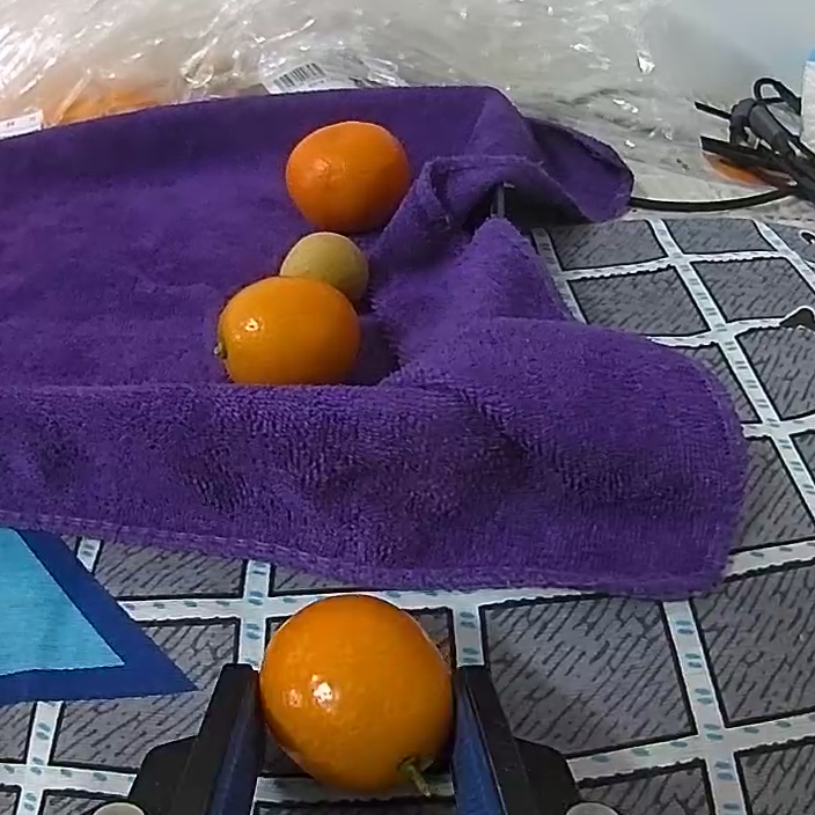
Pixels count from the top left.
(1) If someone said the tan fruit at <324, 257> is nearer the camera than the orange at <355, 685>, would they be wrong or right?
Solution: wrong
(2) If the image were mirrored left to right before planning, on which side, left or right, would the mandarin at <285, 330> appear?
Solution: right
